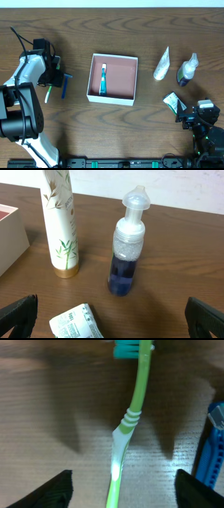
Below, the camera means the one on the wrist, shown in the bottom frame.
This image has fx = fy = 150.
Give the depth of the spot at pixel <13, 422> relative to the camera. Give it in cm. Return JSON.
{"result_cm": 10.5}
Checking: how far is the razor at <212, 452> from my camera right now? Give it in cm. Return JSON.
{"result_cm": 9.0}
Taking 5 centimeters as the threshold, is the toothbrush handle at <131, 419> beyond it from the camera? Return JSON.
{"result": true}
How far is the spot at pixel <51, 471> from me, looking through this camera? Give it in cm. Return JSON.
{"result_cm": 12.0}
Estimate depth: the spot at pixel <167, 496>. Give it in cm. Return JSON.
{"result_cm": 11.4}
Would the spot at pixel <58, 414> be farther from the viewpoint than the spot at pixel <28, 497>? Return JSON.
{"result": true}
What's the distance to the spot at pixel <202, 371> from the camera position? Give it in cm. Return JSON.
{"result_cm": 7.4}
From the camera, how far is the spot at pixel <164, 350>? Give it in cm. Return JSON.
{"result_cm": 7.3}
